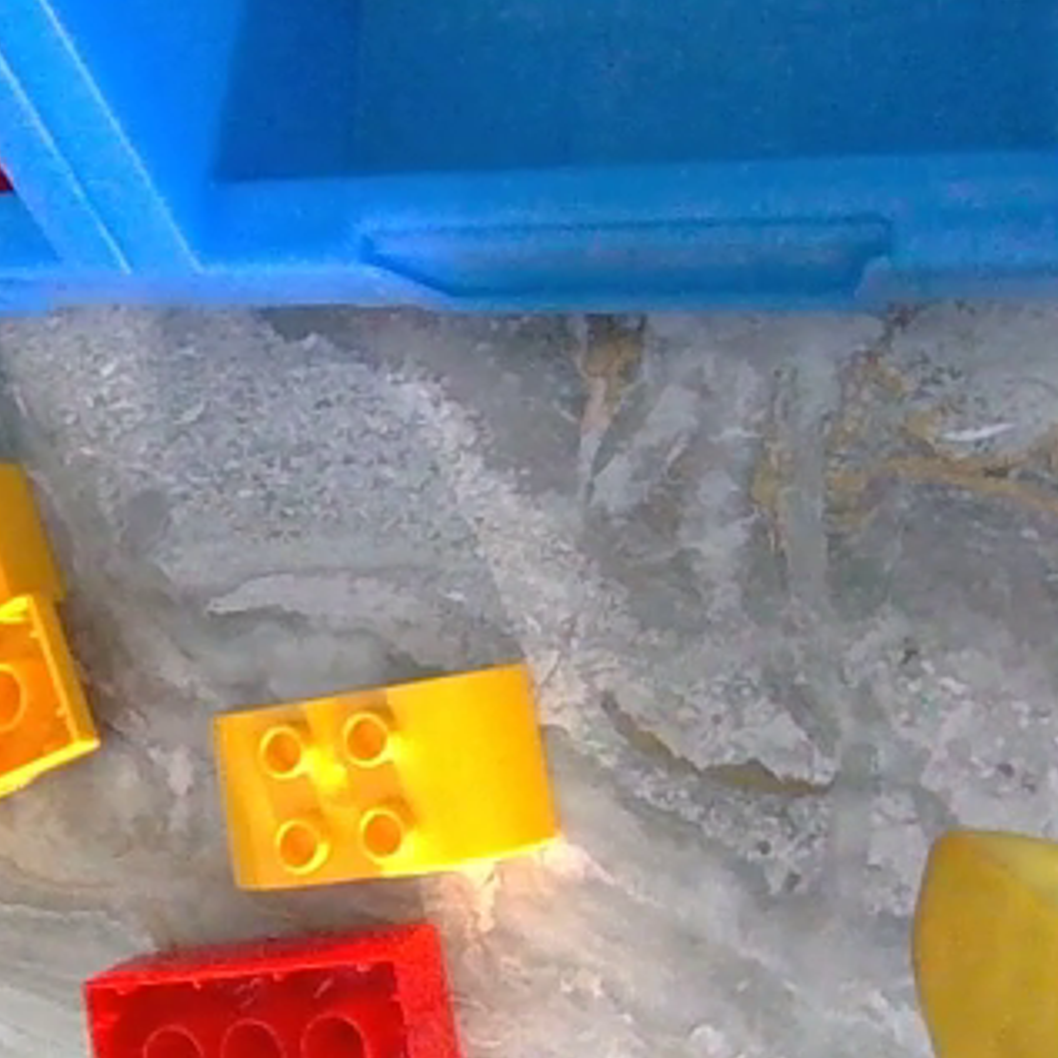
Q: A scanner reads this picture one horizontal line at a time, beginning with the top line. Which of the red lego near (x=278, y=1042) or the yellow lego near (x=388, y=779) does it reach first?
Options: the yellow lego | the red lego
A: the yellow lego
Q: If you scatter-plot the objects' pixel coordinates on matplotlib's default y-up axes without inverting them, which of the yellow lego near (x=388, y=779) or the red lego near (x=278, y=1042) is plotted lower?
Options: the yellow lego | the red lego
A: the yellow lego
